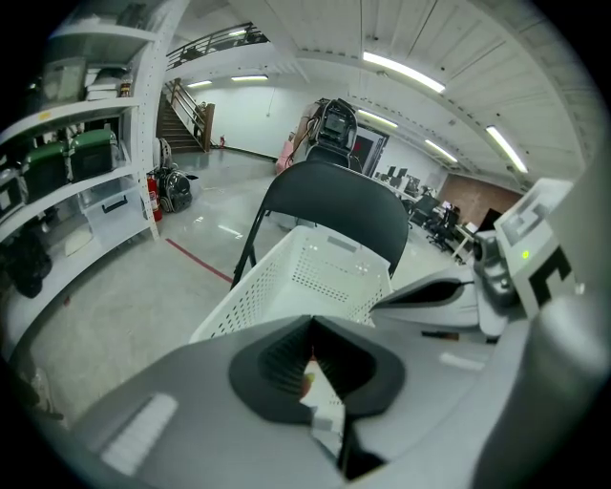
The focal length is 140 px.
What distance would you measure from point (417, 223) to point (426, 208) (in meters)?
0.34

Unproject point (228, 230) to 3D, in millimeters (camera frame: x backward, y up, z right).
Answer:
(-1221, 128, -754)

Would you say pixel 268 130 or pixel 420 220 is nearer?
pixel 420 220

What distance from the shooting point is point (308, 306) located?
41.8cm

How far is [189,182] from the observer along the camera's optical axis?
119.5 cm

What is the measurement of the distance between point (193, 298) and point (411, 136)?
633.5 centimetres

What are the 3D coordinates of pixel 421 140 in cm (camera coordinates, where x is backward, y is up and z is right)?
(-347.0, 349.2, 373.5)

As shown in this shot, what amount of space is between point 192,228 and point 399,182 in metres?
3.70

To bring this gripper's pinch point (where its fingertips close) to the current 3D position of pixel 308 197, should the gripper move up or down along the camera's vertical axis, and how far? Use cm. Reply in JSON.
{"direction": "up", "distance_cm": 18.8}

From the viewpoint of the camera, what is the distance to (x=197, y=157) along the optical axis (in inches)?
97.19

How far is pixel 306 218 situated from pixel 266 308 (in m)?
0.27

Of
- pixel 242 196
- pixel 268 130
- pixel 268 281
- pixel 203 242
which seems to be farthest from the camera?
pixel 268 130

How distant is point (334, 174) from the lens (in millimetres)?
383

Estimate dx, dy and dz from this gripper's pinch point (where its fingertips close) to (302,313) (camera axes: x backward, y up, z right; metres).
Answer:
(-0.281, -0.147, -0.031)

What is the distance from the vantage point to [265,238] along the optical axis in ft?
4.41

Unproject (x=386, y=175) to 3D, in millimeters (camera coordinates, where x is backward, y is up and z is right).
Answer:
(-3927, 2162, 2361)

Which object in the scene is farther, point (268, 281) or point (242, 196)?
point (242, 196)

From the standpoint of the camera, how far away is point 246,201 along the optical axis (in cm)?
178.3

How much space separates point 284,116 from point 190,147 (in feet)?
8.42

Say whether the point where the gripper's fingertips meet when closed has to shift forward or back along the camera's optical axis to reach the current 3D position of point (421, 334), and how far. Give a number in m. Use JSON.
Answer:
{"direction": "back", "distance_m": 0.026}

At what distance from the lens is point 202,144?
2721 mm

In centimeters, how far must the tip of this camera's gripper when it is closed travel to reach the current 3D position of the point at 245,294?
14.8

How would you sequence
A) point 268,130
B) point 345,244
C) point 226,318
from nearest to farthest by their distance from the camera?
point 226,318 → point 345,244 → point 268,130

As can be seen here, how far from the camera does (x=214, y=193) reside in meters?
1.71

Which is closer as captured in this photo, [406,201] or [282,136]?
[406,201]

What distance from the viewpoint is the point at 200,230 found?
1.09 m

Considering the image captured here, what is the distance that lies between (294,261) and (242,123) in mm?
5038
